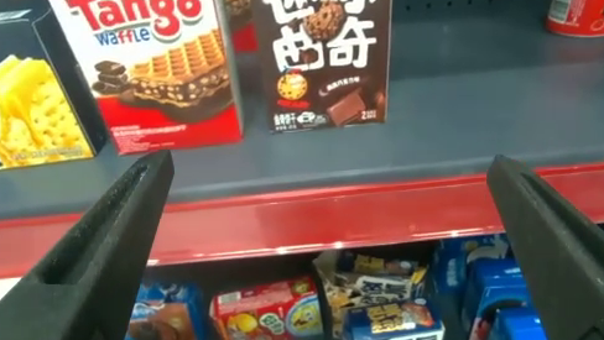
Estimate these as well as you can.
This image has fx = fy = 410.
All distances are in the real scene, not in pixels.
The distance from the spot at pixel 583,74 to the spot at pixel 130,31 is 14.3 inches.
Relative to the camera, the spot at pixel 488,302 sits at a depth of 20.8 inches.
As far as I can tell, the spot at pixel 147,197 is 4.2 inches from the camera.
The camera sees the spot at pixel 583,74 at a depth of 14.0 inches.
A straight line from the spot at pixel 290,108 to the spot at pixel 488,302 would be 16.0 inches long.
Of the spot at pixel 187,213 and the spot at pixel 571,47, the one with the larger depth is the spot at pixel 571,47.
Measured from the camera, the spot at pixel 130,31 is 9.9 inches away.
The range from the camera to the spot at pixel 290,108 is 11.9 inches.
